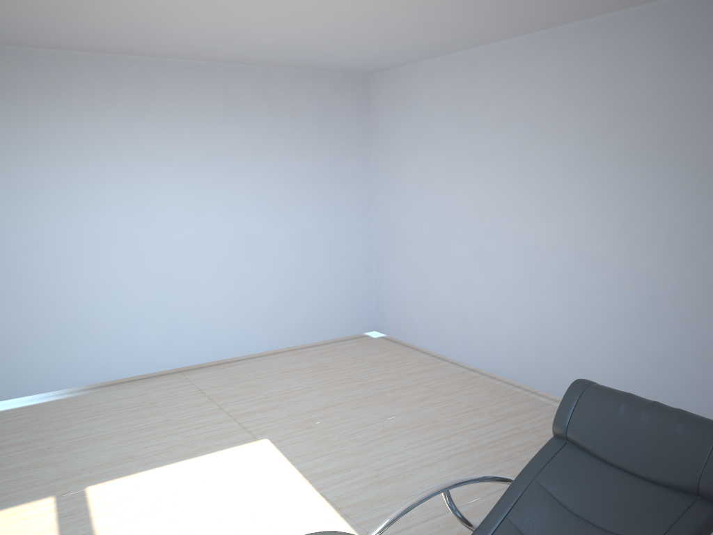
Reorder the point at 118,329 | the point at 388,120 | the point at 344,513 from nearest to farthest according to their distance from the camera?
the point at 344,513, the point at 118,329, the point at 388,120

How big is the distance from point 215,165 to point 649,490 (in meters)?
4.77

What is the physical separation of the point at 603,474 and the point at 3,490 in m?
3.46

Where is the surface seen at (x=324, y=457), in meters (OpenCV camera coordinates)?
(-0.22, 1.27, 4.14)

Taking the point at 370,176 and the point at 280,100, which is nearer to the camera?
the point at 280,100

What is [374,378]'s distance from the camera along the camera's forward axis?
5687mm

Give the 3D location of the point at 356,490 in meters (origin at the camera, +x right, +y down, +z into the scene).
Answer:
(0.00, 1.34, 3.69)

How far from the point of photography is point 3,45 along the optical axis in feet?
16.1

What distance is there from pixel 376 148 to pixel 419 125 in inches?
30.9

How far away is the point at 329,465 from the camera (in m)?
4.02

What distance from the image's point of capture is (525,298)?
522 cm

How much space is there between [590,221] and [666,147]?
76 centimetres

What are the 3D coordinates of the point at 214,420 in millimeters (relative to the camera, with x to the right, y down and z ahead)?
(-1107, 1188, 4799)

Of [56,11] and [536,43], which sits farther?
[536,43]

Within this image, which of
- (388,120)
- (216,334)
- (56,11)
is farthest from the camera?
(388,120)

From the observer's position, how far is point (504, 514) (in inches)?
96.6

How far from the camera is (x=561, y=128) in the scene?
4.74 m

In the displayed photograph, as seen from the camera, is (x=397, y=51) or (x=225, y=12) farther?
(x=397, y=51)

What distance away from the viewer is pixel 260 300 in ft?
20.9

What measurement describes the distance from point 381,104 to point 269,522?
4.61 m

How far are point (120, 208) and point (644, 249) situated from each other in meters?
4.31

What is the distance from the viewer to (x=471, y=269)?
574 centimetres

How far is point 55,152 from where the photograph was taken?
520 centimetres
